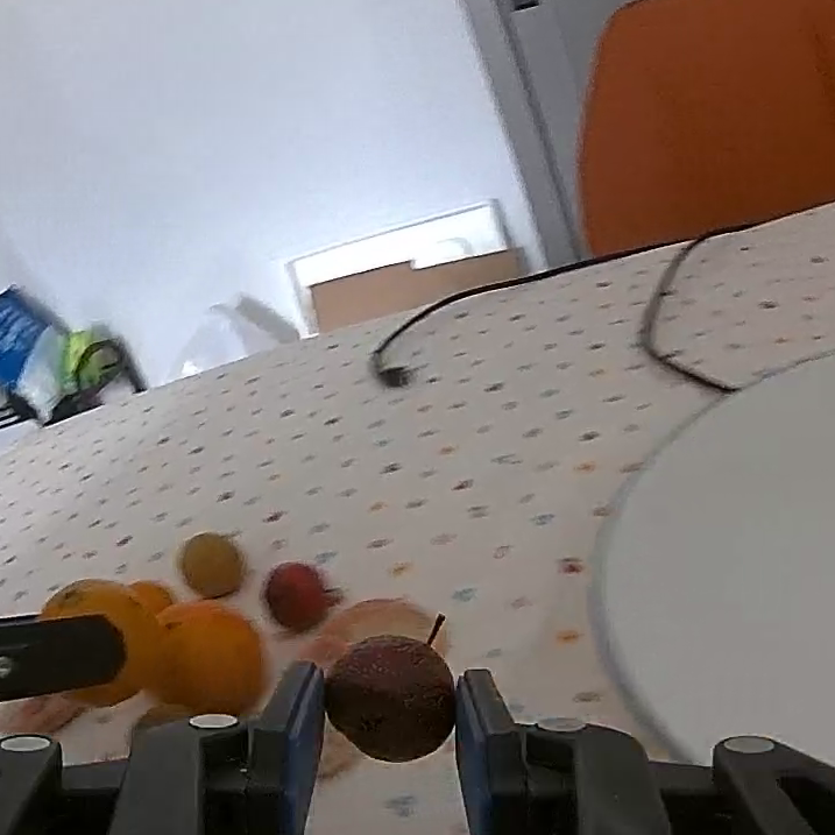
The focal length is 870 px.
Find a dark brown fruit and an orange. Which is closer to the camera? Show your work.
Dark brown fruit: pixel (393, 687), depth ~ 12.3 cm
Orange: pixel (211, 645), depth ~ 26.2 cm
Compare the depths: 12.3 < 26.2
Closer to the camera: dark brown fruit
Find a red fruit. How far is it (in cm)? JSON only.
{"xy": [296, 593], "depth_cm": 29.4}
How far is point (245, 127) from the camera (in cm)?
164.8
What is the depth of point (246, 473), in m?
0.43
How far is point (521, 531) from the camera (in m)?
0.30
